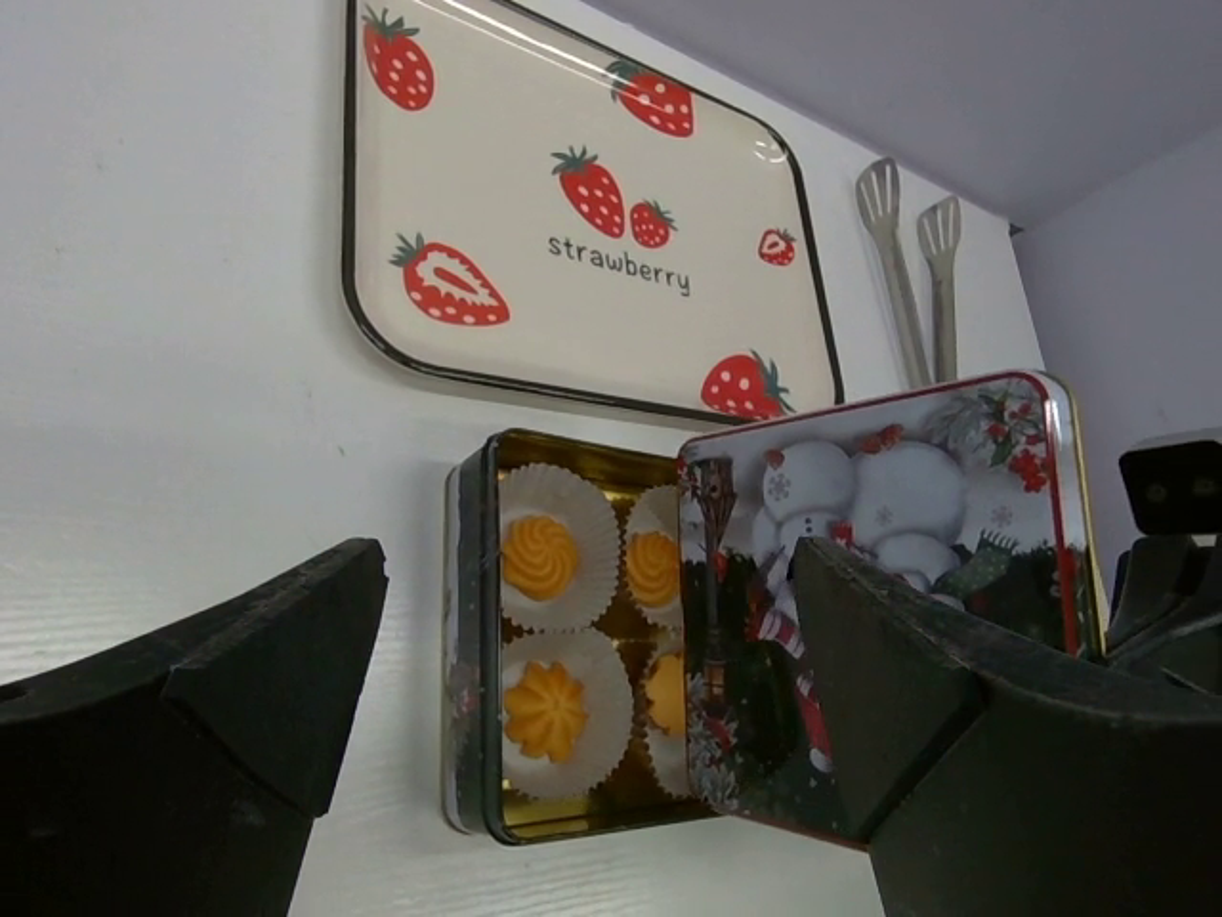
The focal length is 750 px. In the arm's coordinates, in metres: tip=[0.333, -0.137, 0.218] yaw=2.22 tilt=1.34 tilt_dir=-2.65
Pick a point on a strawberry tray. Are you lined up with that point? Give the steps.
Strawberry tray: at (575, 228)
Going straight down, the gripper lands at: (329, 675)
Offset right in the image ≈ 0.103 m
Offset up in the image ≈ 0.271 m
Image right, in the arm's axes = (cos(yaw), sin(yaw)) = (cos(2.22), sin(2.22)) = (-0.605, 0.797)
Image up, in the arm's axes = (-sin(yaw), cos(yaw)) = (-0.797, -0.605)
Move = offset right × image right + offset up × image up = 0.103 × (-0.605, 0.797) + 0.271 × (-0.797, -0.605) = (-0.278, -0.082) m
New position = tip + move = (0.333, -0.137) + (-0.278, -0.082) = (0.055, -0.219) m
Length of the move = √((-0.278)² + (-0.082)²) = 0.290 m
Lined up (within 0.02 m)? 0.290 ≥ 0.02, so no
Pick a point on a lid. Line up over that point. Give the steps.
Lid: at (951, 486)
Going straight down, the gripper lands at: (329, 675)
Offset right in the image ≈ 0.153 m
Offset up in the image ≈ 0.051 m
Image right, in the arm's axes = (cos(yaw), sin(yaw)) = (cos(2.22), sin(2.22)) = (-0.605, 0.797)
Image up, in the arm's axes = (-sin(yaw), cos(yaw)) = (-0.797, -0.605)
Move = offset right × image right + offset up × image up = 0.153 × (-0.605, 0.797) + 0.051 × (-0.797, -0.605) = (-0.133, 0.091) m
New position = tip + move = (0.333, -0.137) + (-0.133, 0.091) = (0.200, -0.046) m
Length of the move = √((-0.133)² + 0.091²) = 0.161 m
Lined up before the move (within 0.02 m)? 0.161 ≥ 0.02, so no
